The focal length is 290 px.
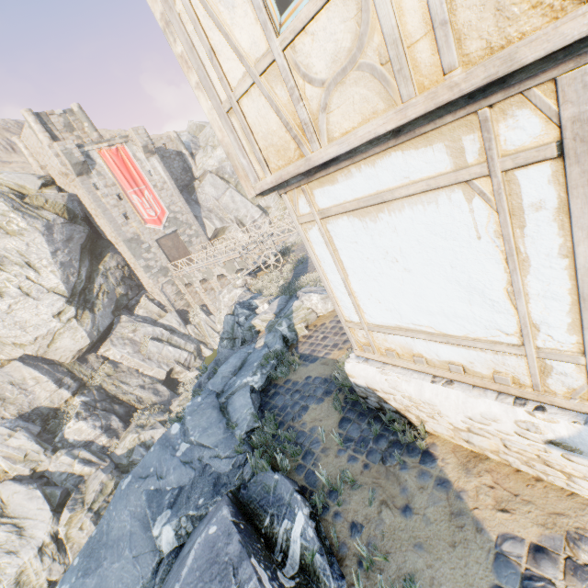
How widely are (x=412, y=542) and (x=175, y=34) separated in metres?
6.40

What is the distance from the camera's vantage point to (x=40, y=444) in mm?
19609

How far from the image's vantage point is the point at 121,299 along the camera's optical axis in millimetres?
29250

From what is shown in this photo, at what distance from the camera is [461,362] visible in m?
3.51

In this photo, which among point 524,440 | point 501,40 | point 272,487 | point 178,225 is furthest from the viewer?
point 178,225

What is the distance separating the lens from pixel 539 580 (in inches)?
106

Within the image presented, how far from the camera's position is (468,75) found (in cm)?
181

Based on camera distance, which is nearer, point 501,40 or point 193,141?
point 501,40

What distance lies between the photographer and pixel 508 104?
194 cm

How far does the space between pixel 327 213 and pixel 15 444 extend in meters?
26.1

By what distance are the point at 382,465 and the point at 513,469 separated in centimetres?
157

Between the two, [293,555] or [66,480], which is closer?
[293,555]

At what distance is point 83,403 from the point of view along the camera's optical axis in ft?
73.9

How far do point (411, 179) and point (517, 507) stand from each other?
3653mm

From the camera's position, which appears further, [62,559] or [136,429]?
[136,429]

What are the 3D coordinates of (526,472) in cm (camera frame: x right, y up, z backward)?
(270, -207, -341)

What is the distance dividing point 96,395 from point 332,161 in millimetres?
27905

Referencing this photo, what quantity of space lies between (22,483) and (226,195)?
108 ft

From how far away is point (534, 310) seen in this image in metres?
2.58

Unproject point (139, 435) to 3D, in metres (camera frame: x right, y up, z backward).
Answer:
(-11.17, -10.24, -21.22)

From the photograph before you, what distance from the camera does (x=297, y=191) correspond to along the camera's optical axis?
3771mm

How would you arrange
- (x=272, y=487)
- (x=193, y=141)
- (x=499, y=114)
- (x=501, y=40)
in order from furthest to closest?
(x=193, y=141) → (x=272, y=487) → (x=499, y=114) → (x=501, y=40)

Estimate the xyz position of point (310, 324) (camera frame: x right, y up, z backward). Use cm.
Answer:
(48, -92, -878)
